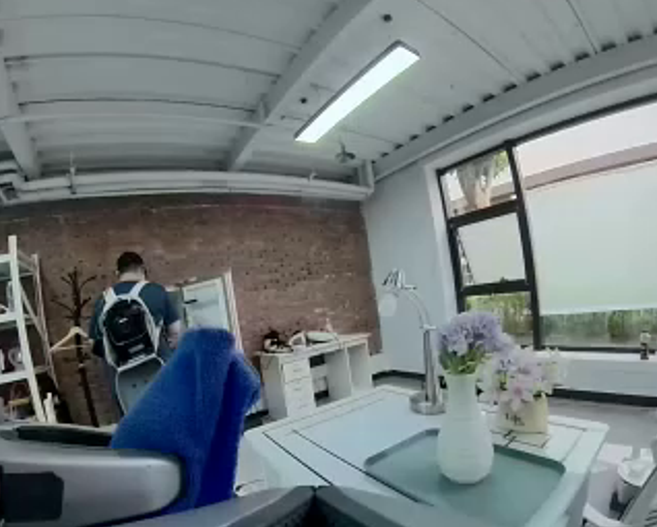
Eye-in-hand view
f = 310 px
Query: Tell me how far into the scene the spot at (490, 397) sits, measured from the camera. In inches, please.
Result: ~24.5 inches
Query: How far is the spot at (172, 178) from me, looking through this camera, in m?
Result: ~2.934 meters
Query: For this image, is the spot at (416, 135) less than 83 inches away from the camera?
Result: no
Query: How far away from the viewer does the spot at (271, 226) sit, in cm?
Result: ~375.9 centimeters
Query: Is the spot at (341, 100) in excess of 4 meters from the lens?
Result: no
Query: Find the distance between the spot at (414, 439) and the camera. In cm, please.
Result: ~63.9 centimeters
